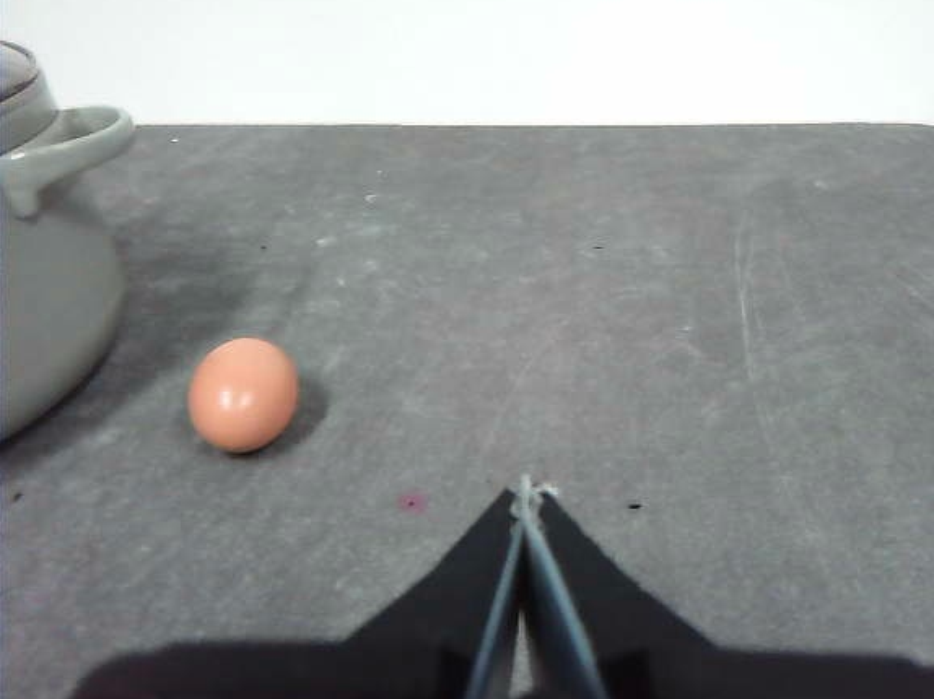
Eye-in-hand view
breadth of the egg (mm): 45
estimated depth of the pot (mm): 303
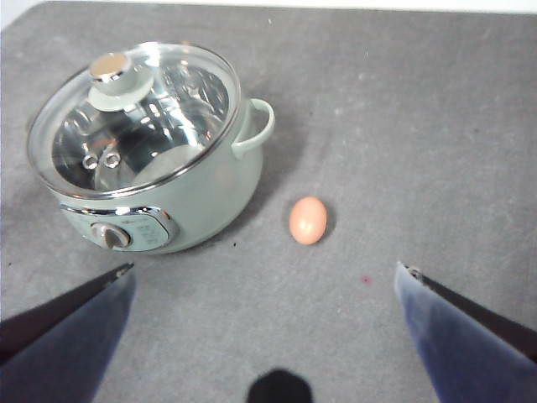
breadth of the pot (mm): 244
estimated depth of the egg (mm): 420
